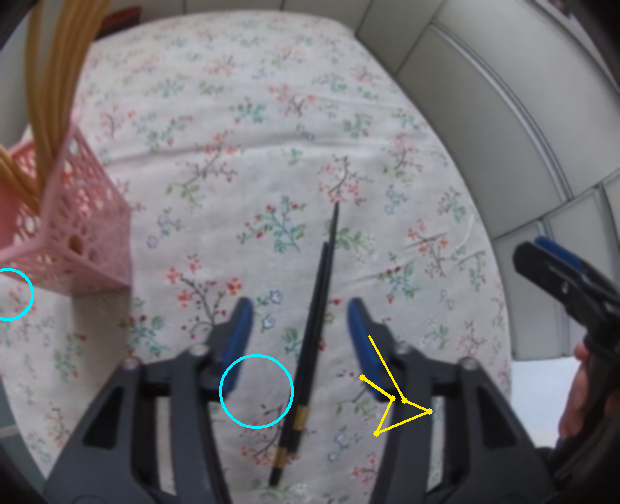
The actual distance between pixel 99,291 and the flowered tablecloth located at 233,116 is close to 194 millimetres.
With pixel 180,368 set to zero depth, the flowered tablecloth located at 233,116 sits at 139 millimetres.
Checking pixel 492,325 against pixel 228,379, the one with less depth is pixel 228,379.
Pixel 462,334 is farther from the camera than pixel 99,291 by 55 millimetres.
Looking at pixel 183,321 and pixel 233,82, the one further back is pixel 233,82.
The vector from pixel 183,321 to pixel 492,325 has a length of 305 millimetres.
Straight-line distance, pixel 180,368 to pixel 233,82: 274 millimetres.
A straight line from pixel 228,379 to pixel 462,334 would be 220 millimetres long.
